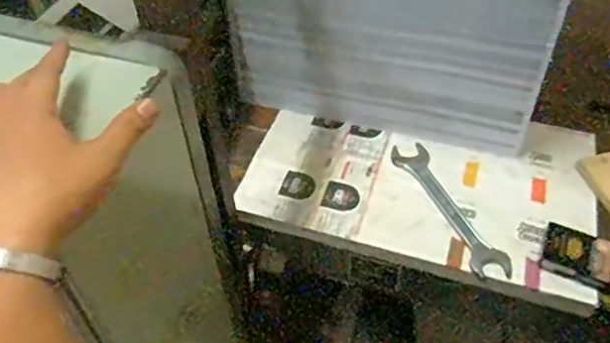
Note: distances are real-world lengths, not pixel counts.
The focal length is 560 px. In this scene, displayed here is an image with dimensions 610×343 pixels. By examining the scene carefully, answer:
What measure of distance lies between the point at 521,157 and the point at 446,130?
0.365 feet

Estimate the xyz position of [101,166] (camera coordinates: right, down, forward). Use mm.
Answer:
(-135, -5, 377)

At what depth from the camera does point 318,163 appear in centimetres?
84.0

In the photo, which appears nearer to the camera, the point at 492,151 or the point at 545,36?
the point at 545,36

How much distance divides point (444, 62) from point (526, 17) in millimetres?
131

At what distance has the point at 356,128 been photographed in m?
0.895

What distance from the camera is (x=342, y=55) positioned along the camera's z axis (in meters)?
0.794

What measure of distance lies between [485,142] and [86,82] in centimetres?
57.6

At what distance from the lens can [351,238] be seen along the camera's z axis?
769 millimetres

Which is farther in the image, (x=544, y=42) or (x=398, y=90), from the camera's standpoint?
(x=398, y=90)

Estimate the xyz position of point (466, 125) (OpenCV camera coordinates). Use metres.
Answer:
(0.236, -0.070, 0.823)

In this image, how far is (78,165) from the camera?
14.57 inches

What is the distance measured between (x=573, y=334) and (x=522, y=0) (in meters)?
0.423

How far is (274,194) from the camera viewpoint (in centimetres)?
81.6

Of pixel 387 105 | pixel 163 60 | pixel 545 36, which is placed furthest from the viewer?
pixel 387 105

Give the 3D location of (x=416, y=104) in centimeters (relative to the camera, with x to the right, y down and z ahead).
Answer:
(16.3, -10.0, 82.2)

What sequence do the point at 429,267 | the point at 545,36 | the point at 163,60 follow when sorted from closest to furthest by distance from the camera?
1. the point at 163,60
2. the point at 545,36
3. the point at 429,267

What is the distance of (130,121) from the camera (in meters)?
0.400

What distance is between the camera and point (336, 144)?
86.2 cm

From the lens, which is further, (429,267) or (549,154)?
(549,154)

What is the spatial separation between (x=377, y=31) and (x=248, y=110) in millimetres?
248

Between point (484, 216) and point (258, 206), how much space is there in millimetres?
309

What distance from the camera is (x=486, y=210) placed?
2.570 ft
